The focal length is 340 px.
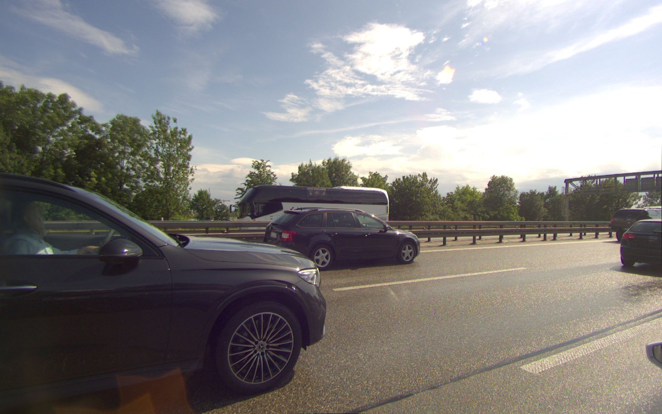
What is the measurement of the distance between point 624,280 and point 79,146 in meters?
39.1

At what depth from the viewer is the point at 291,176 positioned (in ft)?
131

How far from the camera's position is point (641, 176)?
52.4 meters

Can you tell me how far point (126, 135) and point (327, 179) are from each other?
70.6ft

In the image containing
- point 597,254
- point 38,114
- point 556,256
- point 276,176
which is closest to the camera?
point 556,256

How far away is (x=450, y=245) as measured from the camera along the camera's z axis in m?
13.9

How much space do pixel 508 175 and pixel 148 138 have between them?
5732 cm

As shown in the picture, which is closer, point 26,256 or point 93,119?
point 26,256

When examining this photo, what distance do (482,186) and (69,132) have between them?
60.2 m

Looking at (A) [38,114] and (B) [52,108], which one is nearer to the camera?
(B) [52,108]

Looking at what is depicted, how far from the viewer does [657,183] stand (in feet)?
167

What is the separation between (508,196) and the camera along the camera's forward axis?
6105 centimetres

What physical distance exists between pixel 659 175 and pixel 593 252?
55.3 meters

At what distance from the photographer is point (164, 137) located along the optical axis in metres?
32.1

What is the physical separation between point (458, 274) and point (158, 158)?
114ft

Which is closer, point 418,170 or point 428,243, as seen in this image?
point 428,243

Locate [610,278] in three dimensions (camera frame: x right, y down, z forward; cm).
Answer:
(624, 150, 764)

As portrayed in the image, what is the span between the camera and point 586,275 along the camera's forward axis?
811 cm

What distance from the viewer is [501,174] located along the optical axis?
198 feet

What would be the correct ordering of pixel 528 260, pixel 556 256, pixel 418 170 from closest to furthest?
pixel 528 260 → pixel 556 256 → pixel 418 170

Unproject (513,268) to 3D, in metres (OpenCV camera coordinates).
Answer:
(4.57, 1.43, 8.61)

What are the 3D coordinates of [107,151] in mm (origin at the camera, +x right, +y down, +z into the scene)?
(-20578, -5044, 30889)

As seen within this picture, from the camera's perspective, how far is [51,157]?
32.5 meters
